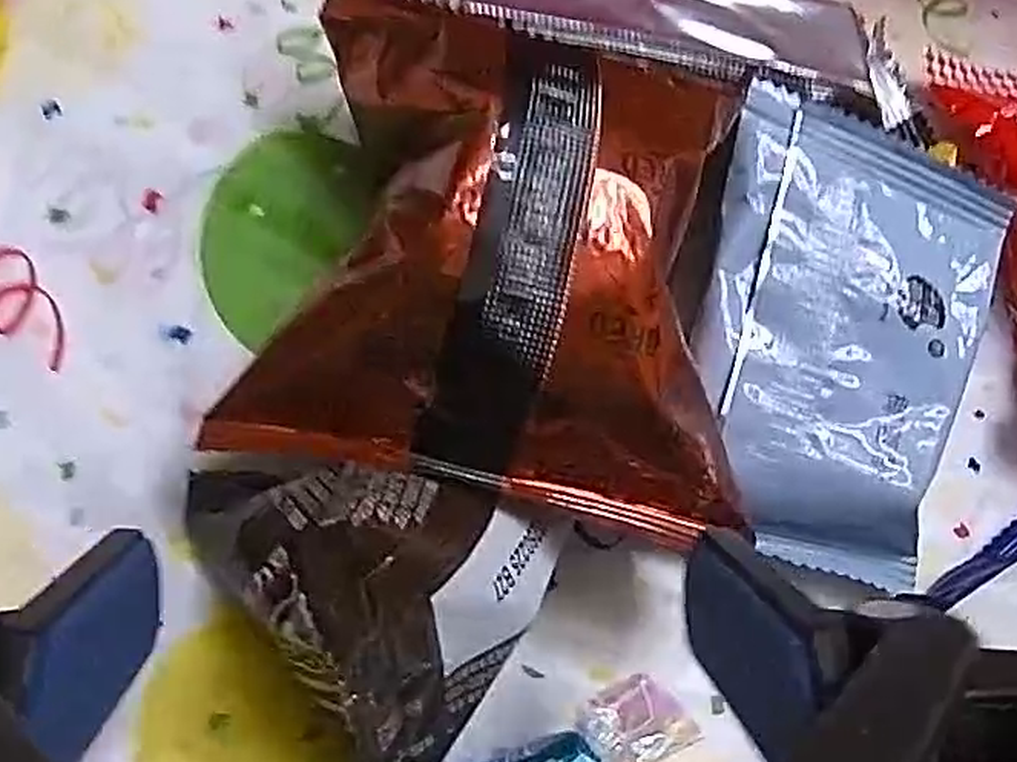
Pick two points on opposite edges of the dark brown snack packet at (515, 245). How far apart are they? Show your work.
True size ≈ 7.0 cm
Opposite edges: (469, 480), (555, 44)
Apparent size = sqrt((555 - 469)^2 + (480 - 44)^2) = 444 px
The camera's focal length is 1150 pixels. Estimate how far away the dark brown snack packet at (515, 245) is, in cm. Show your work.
Distance = focal length * true size / apparent size = 1150 * 7.0 / 444 = 18.1 cm
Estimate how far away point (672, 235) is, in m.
0.18
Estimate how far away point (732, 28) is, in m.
0.24
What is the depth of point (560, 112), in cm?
17.6
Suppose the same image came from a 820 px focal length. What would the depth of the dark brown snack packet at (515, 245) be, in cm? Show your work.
Distance = focal length * true size / apparent size = 820 * 7.0 / 444 = 12.9 cm
